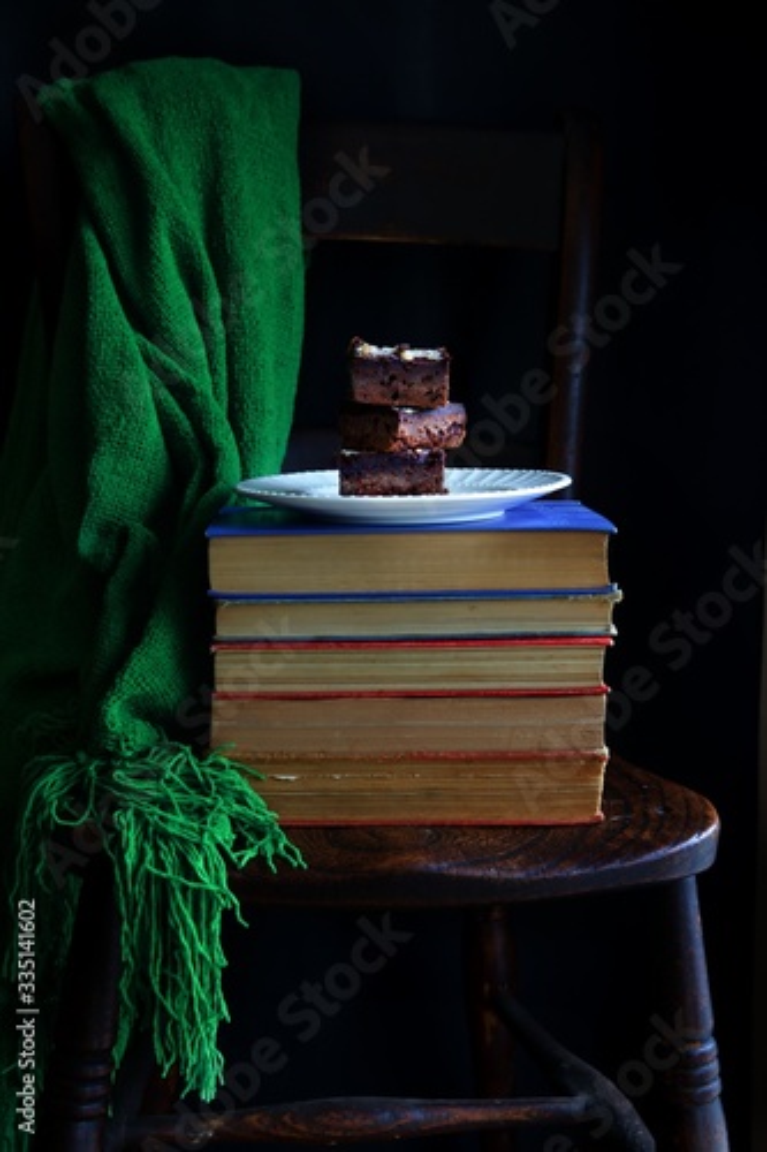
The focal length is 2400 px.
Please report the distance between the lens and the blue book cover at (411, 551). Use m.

around 1.29 m

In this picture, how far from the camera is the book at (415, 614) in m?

around 1.30 m

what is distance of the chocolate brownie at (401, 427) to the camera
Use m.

around 1.37 m

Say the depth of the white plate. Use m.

around 1.30 m

